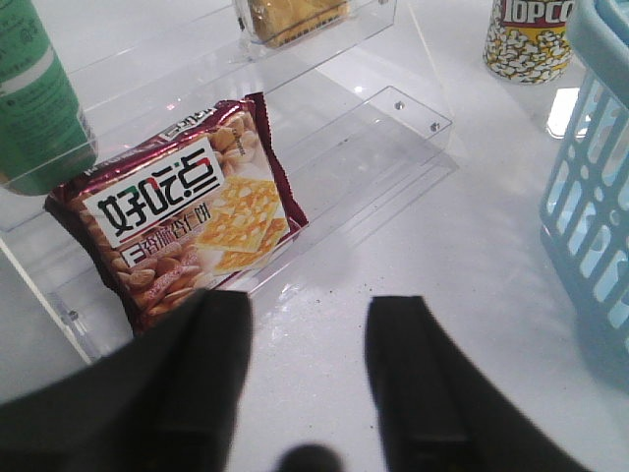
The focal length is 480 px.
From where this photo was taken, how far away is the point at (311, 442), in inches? 11.9 in
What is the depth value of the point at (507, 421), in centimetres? 7.3 cm
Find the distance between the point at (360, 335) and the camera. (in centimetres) 34.5 cm
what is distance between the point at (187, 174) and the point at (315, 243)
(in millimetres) 136 mm
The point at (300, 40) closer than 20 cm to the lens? No
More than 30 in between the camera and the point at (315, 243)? No
